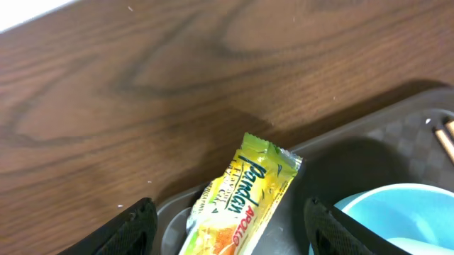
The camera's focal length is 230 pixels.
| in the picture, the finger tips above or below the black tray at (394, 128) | Below. |
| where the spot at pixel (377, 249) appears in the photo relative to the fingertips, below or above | Below. |
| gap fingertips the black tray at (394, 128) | 0.168 m. |
